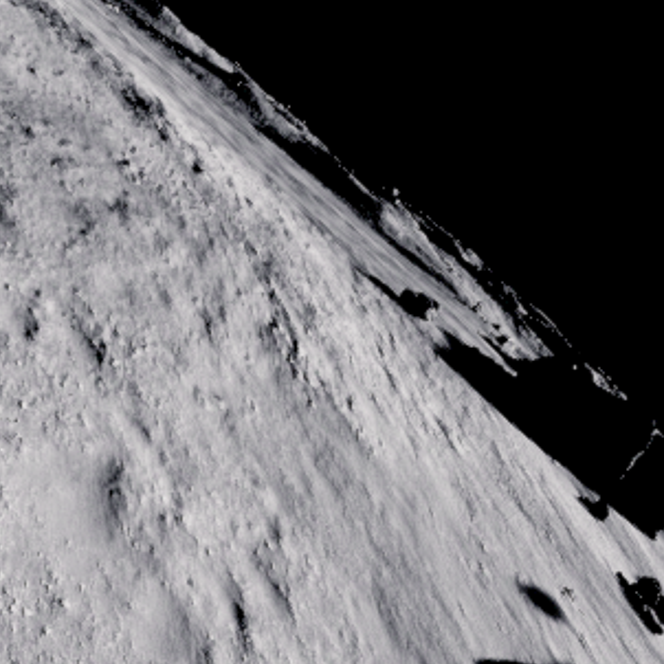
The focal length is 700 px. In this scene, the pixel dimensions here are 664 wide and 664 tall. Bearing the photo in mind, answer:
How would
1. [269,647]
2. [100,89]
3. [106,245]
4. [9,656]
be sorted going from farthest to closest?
[100,89] > [106,245] > [269,647] > [9,656]

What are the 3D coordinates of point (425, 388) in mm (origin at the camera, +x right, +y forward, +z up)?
(3682, 27549, -2021)

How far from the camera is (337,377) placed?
18719 mm

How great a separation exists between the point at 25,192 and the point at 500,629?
13.1 m

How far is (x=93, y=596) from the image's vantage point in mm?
7156

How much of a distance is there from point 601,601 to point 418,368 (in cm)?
1094

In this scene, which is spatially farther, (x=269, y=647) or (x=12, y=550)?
(x=269, y=647)

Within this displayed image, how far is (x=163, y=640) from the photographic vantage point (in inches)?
295

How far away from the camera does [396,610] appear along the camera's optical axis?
12546mm

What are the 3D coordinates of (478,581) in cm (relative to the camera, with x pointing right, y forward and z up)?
(347, 1715, -571)

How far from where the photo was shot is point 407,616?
12.7 meters

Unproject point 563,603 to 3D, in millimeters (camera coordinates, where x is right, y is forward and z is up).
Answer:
(7137, 22313, -8117)

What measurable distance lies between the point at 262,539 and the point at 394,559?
4.29 m

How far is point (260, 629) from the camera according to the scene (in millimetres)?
8931

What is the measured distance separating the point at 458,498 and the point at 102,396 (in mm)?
13572

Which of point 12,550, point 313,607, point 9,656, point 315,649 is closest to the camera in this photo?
point 9,656

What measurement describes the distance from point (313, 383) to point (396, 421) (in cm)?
463

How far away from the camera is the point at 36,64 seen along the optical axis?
54.2 ft

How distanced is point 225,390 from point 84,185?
192 inches

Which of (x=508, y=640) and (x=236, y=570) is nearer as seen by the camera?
(x=236, y=570)

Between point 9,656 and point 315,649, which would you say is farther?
point 315,649

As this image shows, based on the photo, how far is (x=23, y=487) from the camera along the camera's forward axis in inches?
288

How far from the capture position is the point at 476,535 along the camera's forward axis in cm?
1959
